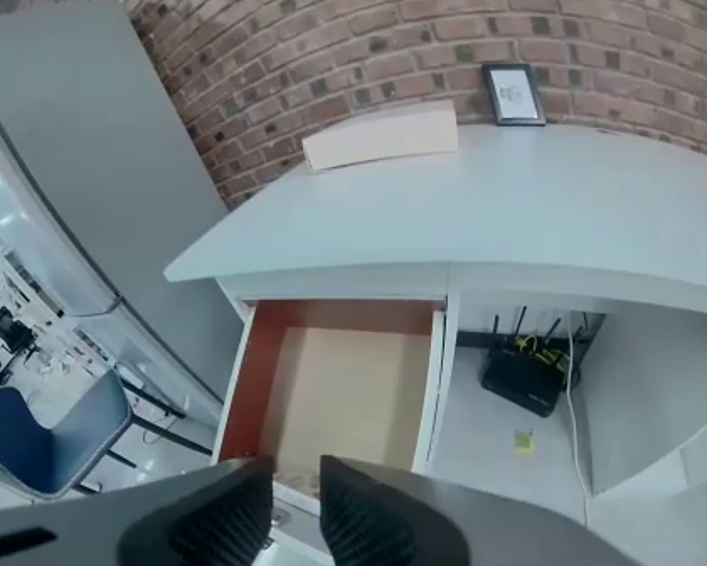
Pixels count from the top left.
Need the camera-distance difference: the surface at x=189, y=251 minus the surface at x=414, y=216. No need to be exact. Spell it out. ten centimetres
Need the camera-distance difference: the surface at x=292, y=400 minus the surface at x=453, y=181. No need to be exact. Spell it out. thirteen centimetres
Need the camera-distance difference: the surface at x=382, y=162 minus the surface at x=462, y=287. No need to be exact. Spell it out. fourteen centimetres
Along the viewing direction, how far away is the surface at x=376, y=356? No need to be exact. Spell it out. forty centimetres
